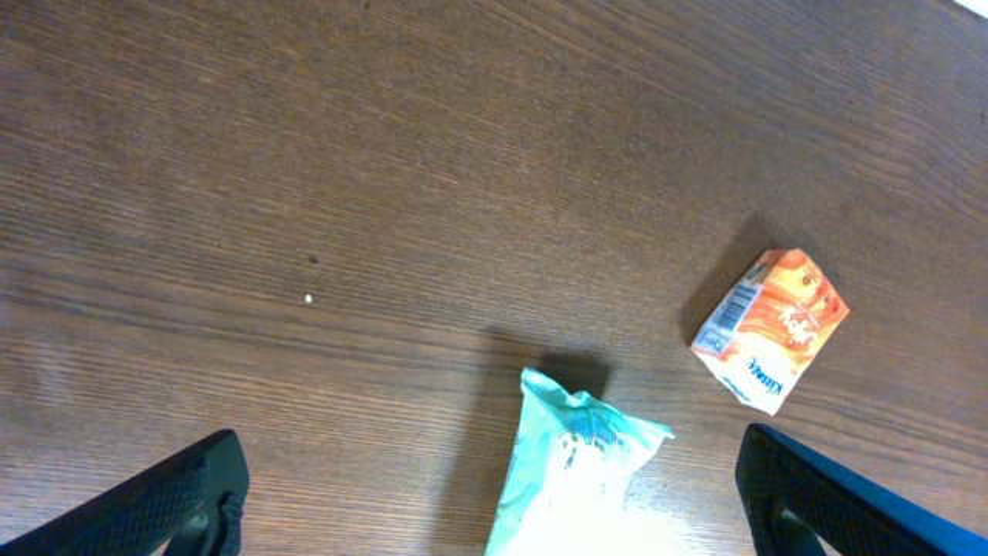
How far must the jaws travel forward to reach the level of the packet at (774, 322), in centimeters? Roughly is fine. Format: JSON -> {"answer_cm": 15}
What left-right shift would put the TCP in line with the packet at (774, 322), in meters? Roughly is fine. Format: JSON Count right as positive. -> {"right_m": 0.14}
